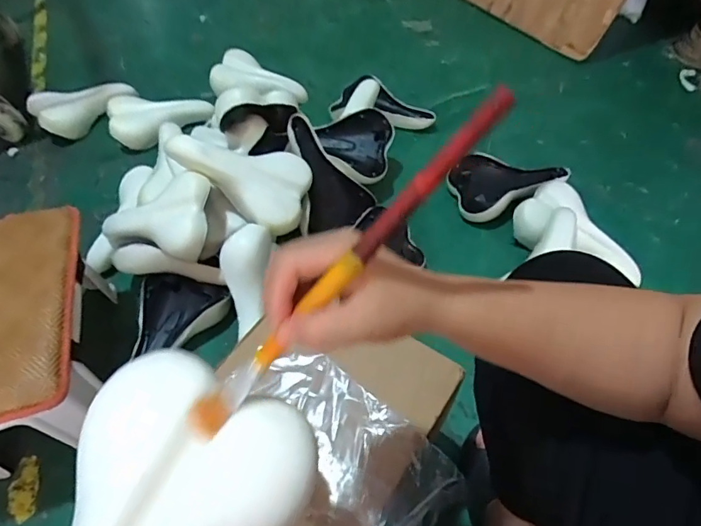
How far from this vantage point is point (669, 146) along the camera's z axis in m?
1.173

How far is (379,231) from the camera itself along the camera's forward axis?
0.263 meters

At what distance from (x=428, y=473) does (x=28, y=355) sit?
50.4cm

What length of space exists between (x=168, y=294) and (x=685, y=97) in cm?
145.0

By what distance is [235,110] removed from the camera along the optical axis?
2.696ft

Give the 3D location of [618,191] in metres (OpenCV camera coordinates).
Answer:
(0.616, -0.164, 1.065)

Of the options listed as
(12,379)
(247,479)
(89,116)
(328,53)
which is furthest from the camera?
(328,53)

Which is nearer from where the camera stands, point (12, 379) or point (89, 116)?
point (12, 379)

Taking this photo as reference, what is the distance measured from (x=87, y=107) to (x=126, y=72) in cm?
24.1

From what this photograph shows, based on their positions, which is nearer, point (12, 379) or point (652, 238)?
point (12, 379)

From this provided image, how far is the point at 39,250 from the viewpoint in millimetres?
668

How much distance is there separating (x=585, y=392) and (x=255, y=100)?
0.730m

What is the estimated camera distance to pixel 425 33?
146.4cm

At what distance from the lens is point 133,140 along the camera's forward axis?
1.089m

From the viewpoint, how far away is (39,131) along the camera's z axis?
1.136 metres

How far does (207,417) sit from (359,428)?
0.772 ft

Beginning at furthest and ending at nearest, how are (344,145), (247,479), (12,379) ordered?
(344,145) > (12,379) > (247,479)

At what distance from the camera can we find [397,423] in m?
0.503

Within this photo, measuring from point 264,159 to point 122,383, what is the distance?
0.606 meters

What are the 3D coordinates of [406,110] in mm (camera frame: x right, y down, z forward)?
(141, -386, 1172)

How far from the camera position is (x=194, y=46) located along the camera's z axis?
1.213 m

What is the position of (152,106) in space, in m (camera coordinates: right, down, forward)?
(-0.469, -0.371, 1.099)

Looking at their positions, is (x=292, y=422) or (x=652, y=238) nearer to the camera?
(x=292, y=422)
